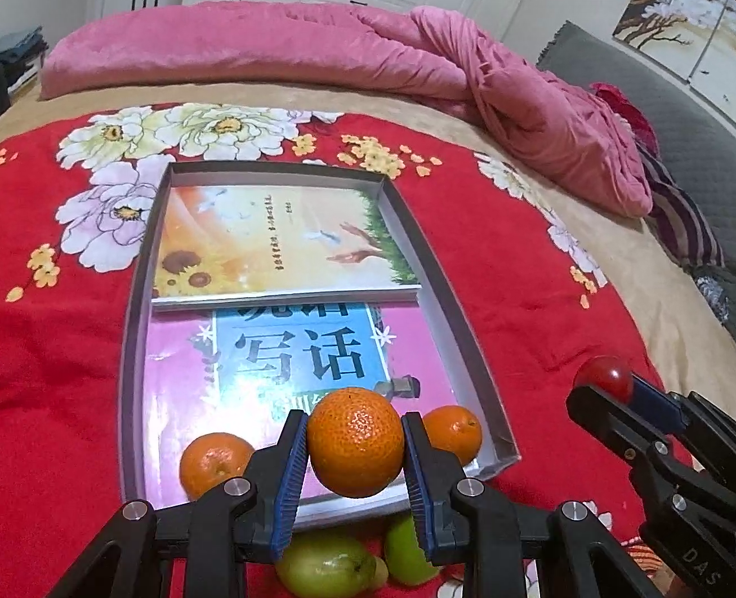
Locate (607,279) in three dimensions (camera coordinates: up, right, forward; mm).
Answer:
(36, 345, 416)

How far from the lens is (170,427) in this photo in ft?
0.542

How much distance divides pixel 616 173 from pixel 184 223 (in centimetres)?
83.5

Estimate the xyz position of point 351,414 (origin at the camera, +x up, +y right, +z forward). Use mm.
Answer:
(-35, -5, 102)

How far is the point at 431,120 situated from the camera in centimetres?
61.1

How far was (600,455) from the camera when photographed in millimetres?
236

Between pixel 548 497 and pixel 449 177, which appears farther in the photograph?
pixel 449 177

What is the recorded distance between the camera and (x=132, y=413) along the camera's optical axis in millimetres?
149

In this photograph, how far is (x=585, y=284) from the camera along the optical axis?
0.378 m

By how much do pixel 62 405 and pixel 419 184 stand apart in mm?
405

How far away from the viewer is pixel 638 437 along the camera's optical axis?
9.7 centimetres

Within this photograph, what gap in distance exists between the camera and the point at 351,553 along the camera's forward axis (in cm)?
13.2

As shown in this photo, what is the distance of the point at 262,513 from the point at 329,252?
0.230 metres

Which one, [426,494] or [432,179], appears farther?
[432,179]

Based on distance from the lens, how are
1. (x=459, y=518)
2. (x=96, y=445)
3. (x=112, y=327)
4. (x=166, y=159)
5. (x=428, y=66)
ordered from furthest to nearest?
(x=428, y=66)
(x=166, y=159)
(x=112, y=327)
(x=96, y=445)
(x=459, y=518)

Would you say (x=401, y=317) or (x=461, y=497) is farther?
(x=401, y=317)

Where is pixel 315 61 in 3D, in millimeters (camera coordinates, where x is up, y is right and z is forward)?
(447, -92, 533)

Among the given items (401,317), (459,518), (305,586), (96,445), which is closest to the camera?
(459,518)

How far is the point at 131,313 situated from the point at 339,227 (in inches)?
7.48

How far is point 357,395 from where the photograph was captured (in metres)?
0.110

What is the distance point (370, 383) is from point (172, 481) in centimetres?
13.9

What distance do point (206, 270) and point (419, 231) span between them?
0.599 feet

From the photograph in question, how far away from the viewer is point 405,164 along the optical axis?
413 millimetres
